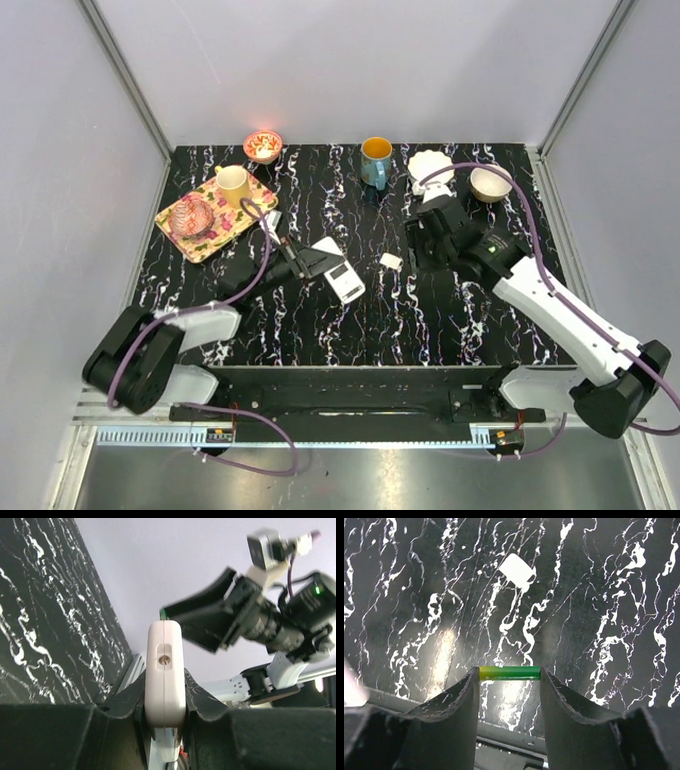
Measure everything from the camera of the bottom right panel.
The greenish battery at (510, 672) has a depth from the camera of one hundred forty-six millimetres.
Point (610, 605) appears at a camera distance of three hundred forty-four millimetres.
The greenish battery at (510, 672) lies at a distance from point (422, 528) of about three hundred twenty-eight millimetres.
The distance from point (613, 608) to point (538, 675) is two hundred sixty-four millimetres.
